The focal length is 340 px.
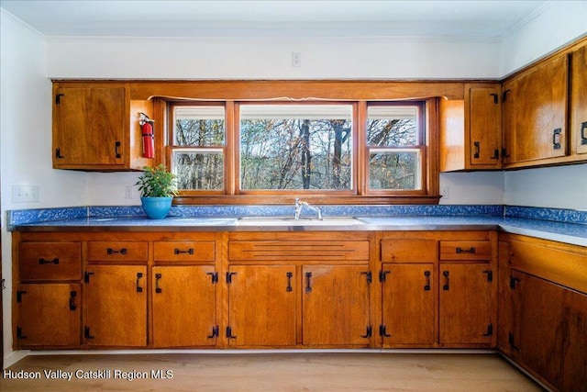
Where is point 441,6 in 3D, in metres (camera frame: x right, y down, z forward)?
(0.99, -1.26, 2.26)

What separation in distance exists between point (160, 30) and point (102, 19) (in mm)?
384

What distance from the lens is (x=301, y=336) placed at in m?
2.32

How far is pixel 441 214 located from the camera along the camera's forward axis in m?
2.93

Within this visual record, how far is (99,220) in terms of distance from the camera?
263cm

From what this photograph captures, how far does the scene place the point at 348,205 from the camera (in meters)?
2.93

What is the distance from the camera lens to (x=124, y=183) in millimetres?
2955

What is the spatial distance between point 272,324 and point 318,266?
0.50 metres

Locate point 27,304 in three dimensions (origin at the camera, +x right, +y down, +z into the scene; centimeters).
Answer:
(-182, 74, 232)

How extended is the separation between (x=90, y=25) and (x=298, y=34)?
1537 mm

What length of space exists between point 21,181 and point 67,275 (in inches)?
29.4

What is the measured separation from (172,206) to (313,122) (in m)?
1.42

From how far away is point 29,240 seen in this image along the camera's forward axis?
232 centimetres

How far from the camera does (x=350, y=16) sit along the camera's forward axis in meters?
2.38

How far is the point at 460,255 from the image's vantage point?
2.34 meters

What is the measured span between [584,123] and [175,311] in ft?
9.12

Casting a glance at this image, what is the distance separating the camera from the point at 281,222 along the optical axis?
8.71ft

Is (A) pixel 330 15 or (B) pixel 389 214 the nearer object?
(A) pixel 330 15

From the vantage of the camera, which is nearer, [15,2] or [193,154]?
[15,2]

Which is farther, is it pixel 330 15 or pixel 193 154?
pixel 193 154

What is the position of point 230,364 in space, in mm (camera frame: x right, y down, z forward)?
(-425, 1141, 2293)
